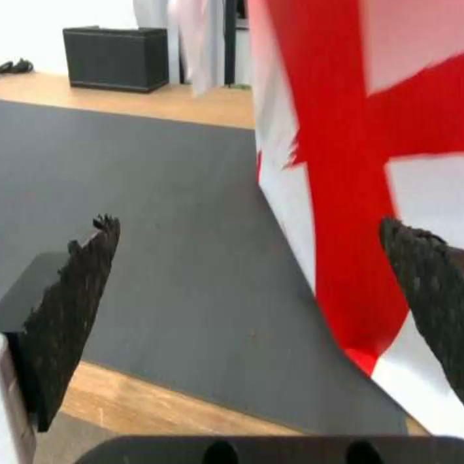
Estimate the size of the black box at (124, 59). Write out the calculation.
Physical span ~ 22.8 cm
Edge pixels: (66, 58), (167, 60)
Span in pixels = sqrt((167 - 66)**2 + (60 - 58)**2) = 101 px
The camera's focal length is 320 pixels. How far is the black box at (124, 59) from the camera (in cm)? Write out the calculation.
Distance from the camera = focal length * physical span / span in pixels = 320 * 22.8 / 101 = 72.2 cm
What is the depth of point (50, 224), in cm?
31.6
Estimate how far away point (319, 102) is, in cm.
18.8
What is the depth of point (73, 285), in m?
0.10
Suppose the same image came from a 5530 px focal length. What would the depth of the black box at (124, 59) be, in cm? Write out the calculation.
Distance from the camera = focal length * physical span / span in pixels = 5530 * 22.8 / 101 = 1248.4 cm
